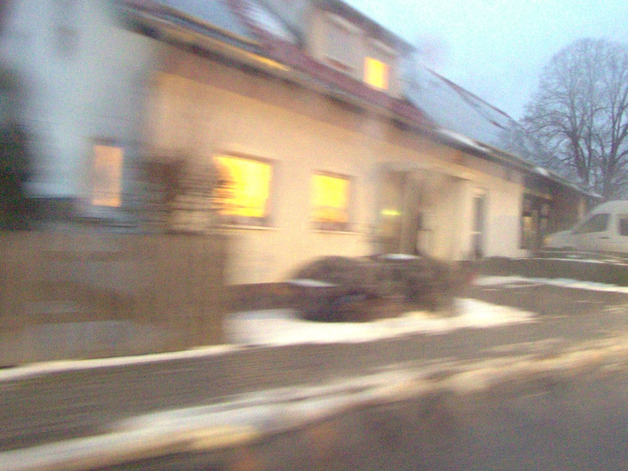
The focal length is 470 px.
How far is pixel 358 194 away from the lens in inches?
410

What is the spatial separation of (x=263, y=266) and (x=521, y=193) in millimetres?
12672

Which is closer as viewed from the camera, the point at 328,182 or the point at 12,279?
the point at 12,279

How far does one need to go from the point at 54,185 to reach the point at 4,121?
4.44 meters

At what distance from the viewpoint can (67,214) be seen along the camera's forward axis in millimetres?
8531

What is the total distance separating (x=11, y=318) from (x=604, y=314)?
851 cm

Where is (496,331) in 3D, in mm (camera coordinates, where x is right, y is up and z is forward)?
(2721, -1374, 6804)

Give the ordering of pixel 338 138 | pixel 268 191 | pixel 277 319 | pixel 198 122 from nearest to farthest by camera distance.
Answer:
1. pixel 277 319
2. pixel 198 122
3. pixel 268 191
4. pixel 338 138

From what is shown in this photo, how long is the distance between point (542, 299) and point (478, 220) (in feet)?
21.0

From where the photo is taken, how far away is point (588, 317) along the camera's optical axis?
773 centimetres

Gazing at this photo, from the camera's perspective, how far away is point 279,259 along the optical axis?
8.83 m

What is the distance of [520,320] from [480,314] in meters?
0.68

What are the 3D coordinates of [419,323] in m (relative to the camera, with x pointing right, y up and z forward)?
(1.56, -1.24, 6.81)

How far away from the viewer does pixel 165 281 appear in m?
5.35

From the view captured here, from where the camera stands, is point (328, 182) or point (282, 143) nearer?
point (282, 143)

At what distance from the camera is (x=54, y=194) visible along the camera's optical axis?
368 inches

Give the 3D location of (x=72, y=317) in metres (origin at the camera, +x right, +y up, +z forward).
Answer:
(-2.32, -0.76, 4.72)

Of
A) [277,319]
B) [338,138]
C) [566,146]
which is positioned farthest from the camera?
[566,146]

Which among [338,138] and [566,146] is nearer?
[338,138]

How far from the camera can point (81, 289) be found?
478cm

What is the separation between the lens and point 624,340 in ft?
21.0

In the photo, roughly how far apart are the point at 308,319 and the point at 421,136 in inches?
282

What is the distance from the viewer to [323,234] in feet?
31.6
